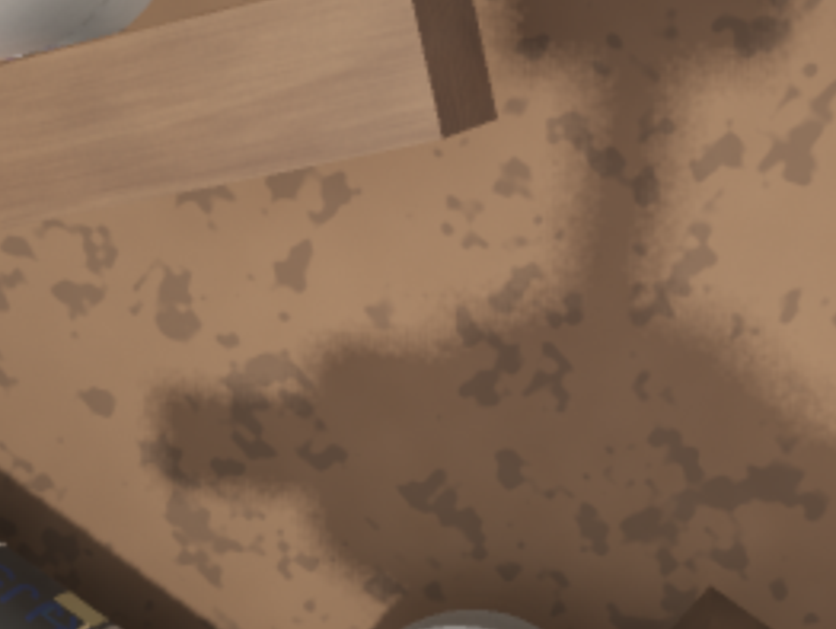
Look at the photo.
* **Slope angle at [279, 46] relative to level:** 0°
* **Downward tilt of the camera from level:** 69°
